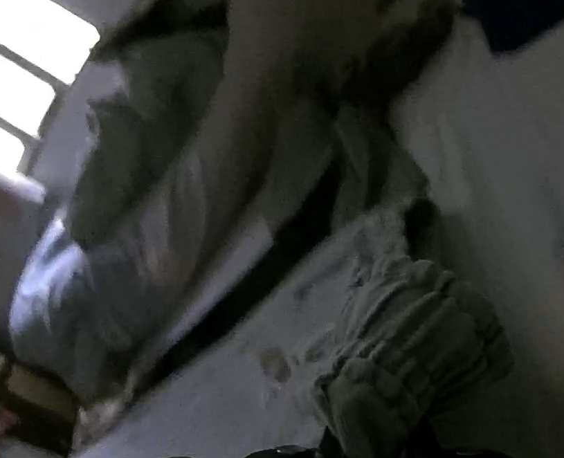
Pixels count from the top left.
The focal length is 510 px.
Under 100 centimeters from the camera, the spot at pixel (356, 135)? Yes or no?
yes

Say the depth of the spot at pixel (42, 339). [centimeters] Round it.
Roughly 112 centimeters from the viewpoint.

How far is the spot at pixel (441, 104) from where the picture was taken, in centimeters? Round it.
That's 53 centimeters.

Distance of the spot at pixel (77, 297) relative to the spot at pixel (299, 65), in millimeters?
About 626 millimeters, straight-line.

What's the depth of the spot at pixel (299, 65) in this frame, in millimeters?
About 836 millimeters from the camera.

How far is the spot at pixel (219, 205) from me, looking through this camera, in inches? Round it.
The spot at pixel (219, 205) sits about 35 inches away.

